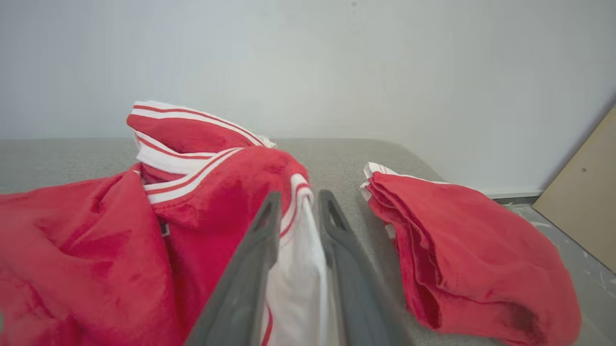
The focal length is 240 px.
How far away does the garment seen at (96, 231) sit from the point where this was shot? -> 14.4 cm
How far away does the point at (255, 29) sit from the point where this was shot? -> 42.5 cm
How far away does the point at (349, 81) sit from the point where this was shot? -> 50.7 cm
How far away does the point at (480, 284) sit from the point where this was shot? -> 14.4 cm
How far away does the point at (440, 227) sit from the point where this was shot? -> 16.6 cm
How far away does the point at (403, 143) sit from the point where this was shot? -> 61.9 cm
